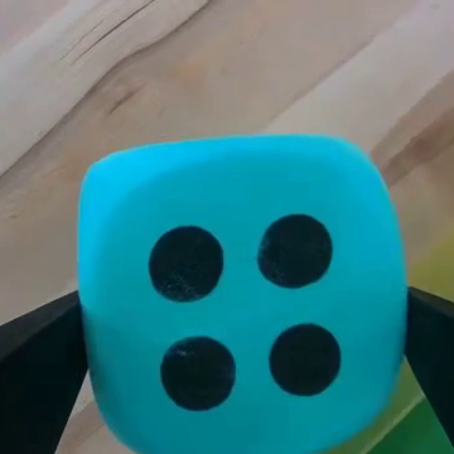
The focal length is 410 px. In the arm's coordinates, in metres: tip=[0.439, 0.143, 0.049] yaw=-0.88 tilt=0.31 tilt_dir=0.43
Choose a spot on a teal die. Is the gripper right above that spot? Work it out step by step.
Teal die: pixel (238, 293)
Where the gripper would land: (249, 301)
Offset right in the image ≈ -0.006 m
Offset up in the image ≈ 0.006 m
Image right, in the arm's axes = (cos(yaw), sin(yaw)) = (cos(-0.88), sin(-0.88)) = (0.637, -0.771)
Image up, in the arm's axes = (-sin(yaw), cos(yaw)) = (0.771, 0.637)
Move = offset right × image right + offset up × image up = -0.006 × (0.637, -0.771) + 0.006 × (0.771, 0.637) = (0.001, 0.008) m
Goal = tip + move = (0.439, 0.143) + (0.001, 0.008) = (0.440, 0.151) m
Length of the move = √(0.001² + 0.008²) = 0.008 m
Lined up (within 0.02 m)? 0.008 < 0.02, so yes
